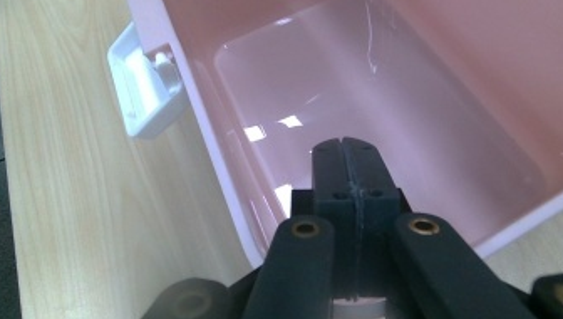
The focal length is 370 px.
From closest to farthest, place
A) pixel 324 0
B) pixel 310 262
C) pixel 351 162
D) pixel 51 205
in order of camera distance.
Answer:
pixel 310 262 → pixel 351 162 → pixel 51 205 → pixel 324 0

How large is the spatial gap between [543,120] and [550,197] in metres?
0.043

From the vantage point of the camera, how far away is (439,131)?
0.218 metres

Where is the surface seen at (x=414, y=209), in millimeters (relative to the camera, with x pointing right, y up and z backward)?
(76, -28, -202)

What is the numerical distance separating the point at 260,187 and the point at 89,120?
0.463 feet

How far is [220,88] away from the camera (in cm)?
25.5

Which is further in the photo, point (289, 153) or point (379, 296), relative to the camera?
point (289, 153)

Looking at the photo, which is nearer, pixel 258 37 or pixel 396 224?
pixel 396 224

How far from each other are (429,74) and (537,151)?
80 mm

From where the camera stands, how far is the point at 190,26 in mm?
245

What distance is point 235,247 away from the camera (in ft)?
0.699

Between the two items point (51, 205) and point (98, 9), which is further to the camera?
point (98, 9)

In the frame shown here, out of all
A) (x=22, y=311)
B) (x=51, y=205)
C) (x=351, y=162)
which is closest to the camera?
(x=351, y=162)

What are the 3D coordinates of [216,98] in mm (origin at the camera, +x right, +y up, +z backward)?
(-43, 42, -251)

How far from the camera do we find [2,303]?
32.0 cm

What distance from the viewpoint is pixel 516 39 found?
0.617 feet

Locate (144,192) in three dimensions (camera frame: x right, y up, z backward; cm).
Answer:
(-8.5, -2.0, -23.8)

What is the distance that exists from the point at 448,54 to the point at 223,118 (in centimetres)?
15.6

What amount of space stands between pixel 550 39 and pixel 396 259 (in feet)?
0.566

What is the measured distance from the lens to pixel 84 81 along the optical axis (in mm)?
287

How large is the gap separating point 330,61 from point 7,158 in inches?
9.24

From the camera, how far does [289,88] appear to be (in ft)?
0.814

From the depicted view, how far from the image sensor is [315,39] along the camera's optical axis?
0.261 m
